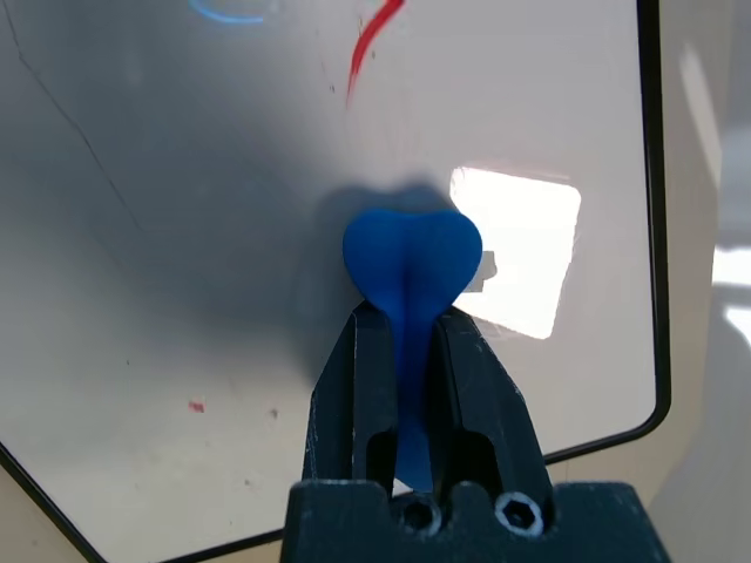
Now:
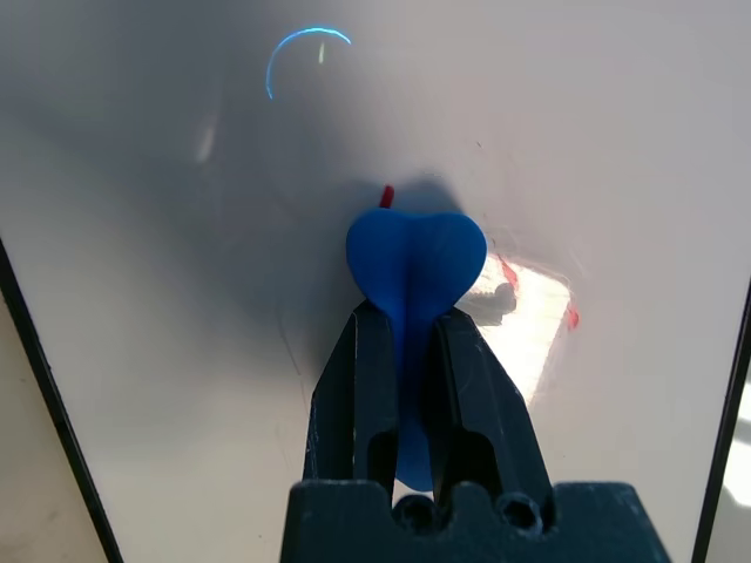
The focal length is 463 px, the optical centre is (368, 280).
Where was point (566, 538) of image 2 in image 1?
on the gripper
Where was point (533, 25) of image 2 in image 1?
out of view
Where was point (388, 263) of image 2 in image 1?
moved
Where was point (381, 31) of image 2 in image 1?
out of view
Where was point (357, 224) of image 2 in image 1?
moved
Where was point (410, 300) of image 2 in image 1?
moved
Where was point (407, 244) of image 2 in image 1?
moved
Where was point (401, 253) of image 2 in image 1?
moved
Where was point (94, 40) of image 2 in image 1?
out of view
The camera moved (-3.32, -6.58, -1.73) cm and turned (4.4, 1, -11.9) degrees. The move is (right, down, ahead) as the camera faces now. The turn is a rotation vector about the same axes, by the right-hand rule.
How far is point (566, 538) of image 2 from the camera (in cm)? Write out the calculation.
Match in image 1: it moves with the camera, so can't triangulate
Estimated depth ≈ 6.1 cm
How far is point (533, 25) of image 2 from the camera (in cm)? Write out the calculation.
Match in image 1: out of view, so can't triangulate
Estimated depth ≈ 11.8 cm
